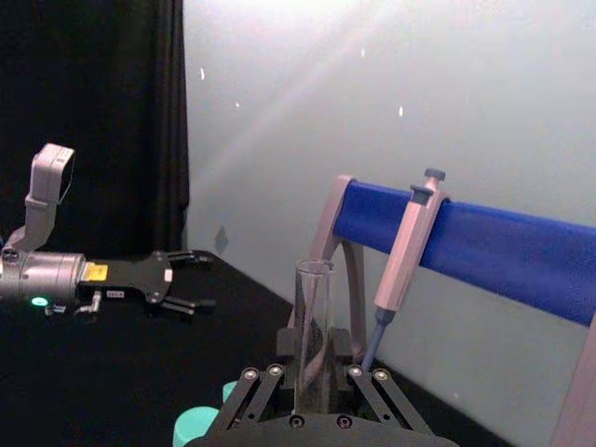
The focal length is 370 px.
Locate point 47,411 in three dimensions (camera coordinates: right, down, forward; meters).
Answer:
(-0.274, 0.207, 0.401)

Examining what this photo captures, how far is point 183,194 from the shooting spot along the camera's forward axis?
1055mm

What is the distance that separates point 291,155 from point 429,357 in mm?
414

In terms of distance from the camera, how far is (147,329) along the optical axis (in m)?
0.581

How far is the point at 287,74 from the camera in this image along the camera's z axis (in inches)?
26.83

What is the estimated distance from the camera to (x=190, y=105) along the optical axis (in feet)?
3.303

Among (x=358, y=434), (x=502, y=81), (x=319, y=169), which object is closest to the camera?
(x=358, y=434)

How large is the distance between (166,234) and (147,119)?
32.2cm

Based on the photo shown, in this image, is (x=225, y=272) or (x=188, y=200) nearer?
(x=225, y=272)

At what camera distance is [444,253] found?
0.335m

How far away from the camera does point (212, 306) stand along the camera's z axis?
43.3cm

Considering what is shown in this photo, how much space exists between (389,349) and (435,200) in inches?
11.63

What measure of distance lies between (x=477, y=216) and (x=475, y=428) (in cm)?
27.5

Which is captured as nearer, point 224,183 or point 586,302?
point 586,302

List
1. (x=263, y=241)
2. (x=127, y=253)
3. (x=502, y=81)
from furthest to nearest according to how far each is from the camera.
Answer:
(x=127, y=253) > (x=263, y=241) > (x=502, y=81)

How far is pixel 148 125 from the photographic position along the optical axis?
1.000m

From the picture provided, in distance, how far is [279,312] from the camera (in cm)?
67.6

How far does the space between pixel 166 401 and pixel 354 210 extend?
315mm

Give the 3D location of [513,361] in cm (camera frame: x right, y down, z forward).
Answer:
(24.6, 15.6, 41.0)

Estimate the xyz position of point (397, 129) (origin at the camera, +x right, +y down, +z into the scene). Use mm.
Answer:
(141, -130, 508)

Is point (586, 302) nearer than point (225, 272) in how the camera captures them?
Yes

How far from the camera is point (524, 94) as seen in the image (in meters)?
0.382

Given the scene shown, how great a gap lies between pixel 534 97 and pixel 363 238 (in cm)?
22.9
